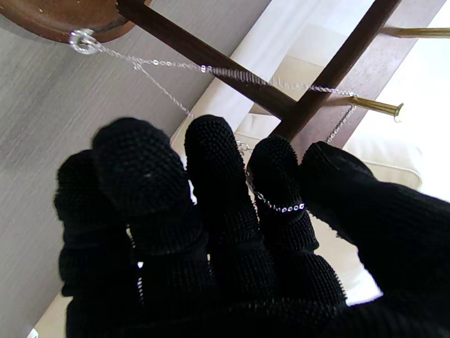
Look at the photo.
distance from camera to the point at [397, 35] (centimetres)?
13.5

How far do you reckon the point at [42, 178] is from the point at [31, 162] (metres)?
0.025

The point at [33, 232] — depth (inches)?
10.7

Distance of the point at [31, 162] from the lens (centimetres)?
22.2

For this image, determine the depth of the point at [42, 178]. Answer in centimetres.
24.2

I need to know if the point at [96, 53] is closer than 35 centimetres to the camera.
Yes

